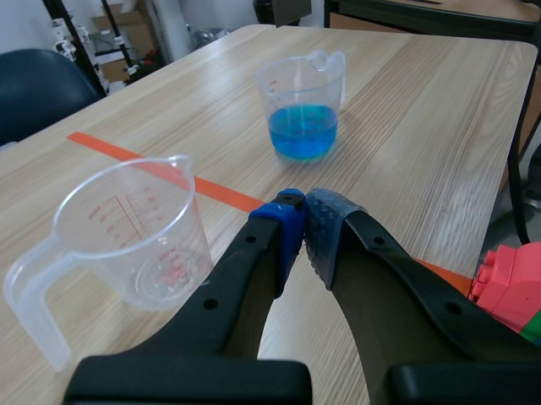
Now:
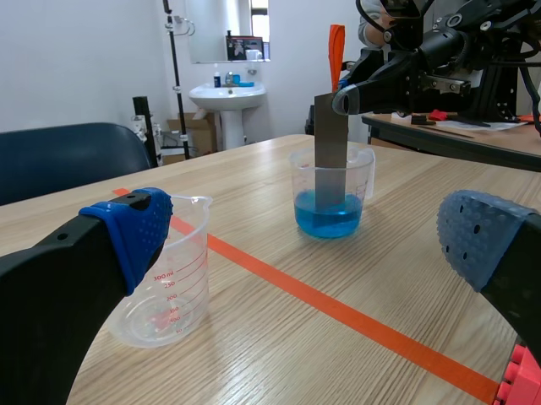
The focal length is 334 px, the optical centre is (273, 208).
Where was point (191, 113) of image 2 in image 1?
[117, 4]
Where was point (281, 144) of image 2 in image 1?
[236, 42]
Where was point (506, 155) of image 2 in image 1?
[475, 22]
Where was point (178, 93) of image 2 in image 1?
out of view
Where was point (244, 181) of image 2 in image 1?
[207, 100]
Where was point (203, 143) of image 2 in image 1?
[141, 41]
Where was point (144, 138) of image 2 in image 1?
[72, 49]
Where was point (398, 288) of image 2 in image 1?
[381, 203]
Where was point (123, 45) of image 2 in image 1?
out of view
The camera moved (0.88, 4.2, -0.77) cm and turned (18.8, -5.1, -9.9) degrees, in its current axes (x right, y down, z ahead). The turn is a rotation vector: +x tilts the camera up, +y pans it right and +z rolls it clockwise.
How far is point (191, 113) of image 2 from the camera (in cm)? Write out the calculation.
In image 1: (117, 4)
Lens distortion: small
Without the rotation = (117, 4) rotated by (-18.8, 5.1, 9.9) degrees = (192, 120)
Shift in y = 120 - 113 = 7 px, too small to triangulate
Estimated depth ~ 251.5 cm
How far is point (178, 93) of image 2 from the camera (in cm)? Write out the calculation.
In image 1: out of view, so can't triangulate
Estimated depth ~ 186.3 cm
